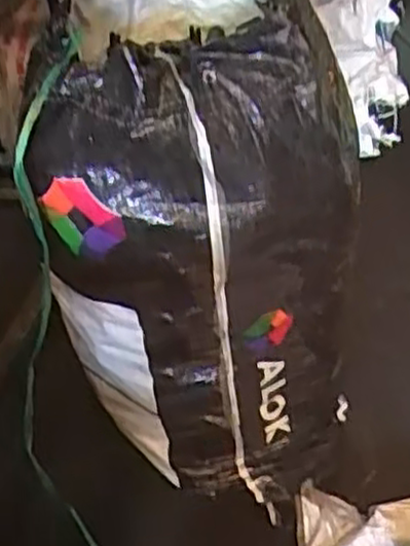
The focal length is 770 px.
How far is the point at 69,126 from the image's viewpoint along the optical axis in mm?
705

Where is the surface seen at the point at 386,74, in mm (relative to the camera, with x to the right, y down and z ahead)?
(347, -377, 1496)

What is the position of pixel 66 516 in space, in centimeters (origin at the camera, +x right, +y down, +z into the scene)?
(-17.2, 30.1, 93.8)

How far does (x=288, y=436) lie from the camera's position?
91.9cm

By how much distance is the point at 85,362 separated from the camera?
0.917 m

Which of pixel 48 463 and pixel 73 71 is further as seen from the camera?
pixel 48 463

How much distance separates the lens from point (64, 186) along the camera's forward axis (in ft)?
2.276

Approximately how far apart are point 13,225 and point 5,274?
0.120 m

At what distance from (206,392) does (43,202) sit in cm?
27.8

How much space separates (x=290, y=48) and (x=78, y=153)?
21.2cm

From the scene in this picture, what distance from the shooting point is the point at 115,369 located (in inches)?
34.16

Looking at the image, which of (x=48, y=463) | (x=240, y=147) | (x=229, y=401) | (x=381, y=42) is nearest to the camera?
(x=240, y=147)

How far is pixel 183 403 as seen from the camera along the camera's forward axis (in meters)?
0.864

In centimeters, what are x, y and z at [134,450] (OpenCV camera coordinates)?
(-8.9, 22.4, 95.9)

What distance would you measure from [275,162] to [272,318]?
198 mm

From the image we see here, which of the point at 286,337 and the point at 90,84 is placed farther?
the point at 286,337

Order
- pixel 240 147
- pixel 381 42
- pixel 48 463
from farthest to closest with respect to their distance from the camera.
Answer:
pixel 381 42 → pixel 48 463 → pixel 240 147

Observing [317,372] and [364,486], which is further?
[364,486]

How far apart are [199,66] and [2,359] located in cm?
68.5

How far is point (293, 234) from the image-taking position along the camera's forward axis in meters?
0.761

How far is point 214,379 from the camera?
84.2cm

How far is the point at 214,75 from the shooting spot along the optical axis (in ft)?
2.214

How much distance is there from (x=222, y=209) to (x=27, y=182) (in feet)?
0.591
